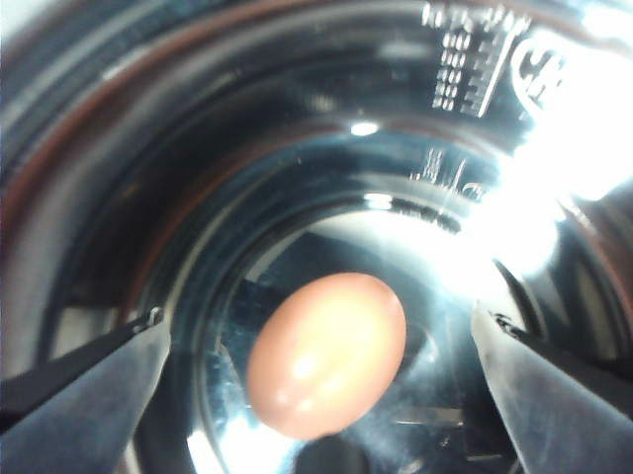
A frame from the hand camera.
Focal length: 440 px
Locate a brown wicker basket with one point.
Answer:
Not in this picture
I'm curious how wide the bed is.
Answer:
Not in frame
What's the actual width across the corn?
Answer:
No corn visible
